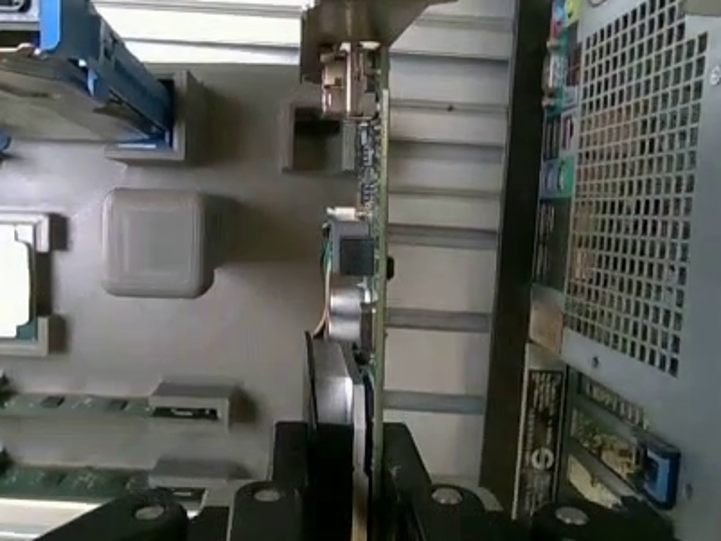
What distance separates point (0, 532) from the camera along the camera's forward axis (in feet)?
1.080

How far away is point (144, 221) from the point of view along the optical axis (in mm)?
181

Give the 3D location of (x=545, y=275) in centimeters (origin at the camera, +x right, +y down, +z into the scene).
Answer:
(7.7, 0.2, 30.8)

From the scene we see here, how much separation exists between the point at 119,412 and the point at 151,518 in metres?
0.226

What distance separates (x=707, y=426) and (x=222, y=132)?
22.5 centimetres

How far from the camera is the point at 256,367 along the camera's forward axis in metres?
0.328

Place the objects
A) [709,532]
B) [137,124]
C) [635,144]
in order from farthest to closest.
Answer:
[137,124] > [635,144] > [709,532]

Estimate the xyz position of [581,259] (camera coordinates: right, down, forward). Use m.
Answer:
(0.081, -0.004, 0.269)

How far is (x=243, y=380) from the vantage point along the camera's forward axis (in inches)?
12.91

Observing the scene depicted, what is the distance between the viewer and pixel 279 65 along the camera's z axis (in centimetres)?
32.1

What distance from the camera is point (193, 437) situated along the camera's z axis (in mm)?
327

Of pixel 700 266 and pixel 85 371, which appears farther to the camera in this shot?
pixel 85 371

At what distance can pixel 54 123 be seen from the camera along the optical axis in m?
0.261

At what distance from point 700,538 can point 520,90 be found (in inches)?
7.68

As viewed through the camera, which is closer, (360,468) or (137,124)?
(360,468)

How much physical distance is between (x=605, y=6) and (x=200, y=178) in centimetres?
17.9

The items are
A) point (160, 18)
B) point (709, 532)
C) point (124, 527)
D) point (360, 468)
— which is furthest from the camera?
point (160, 18)

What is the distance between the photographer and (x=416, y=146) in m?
0.333

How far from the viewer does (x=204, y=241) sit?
0.185m

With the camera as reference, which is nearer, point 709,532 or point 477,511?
point 477,511

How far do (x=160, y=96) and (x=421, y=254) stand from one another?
14.1 cm

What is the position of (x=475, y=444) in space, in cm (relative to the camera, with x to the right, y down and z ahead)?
(5.4, 8.2, 34.3)
